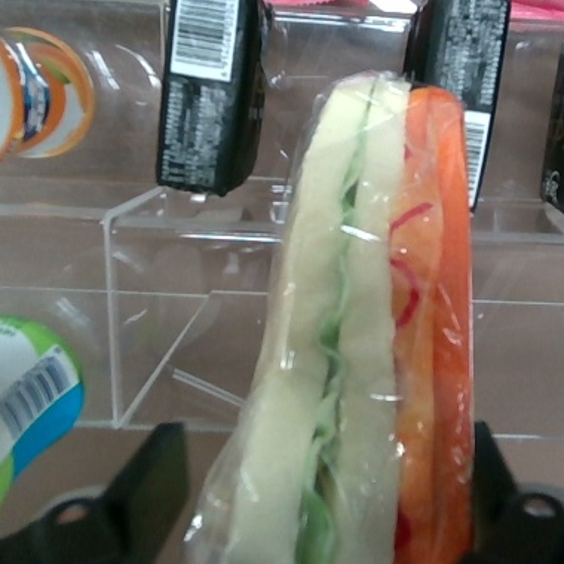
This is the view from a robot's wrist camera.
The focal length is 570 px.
Report fingertip-to-sandwich @ [364, 358] range.

4.0 centimetres

